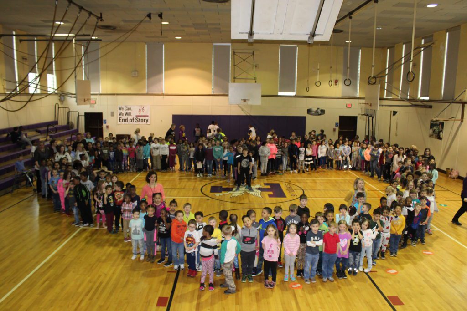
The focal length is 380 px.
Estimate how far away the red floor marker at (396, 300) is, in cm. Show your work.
Edges: (387, 296), (403, 304)
True span across the view: about 31.6 cm
Apparent span = sqrt((403 - 387)^2 + (304 - 296)^2) = 18 px
Depth = focal length * true span / apparent span = 380 * 31.6 / 18 = 667.1 cm
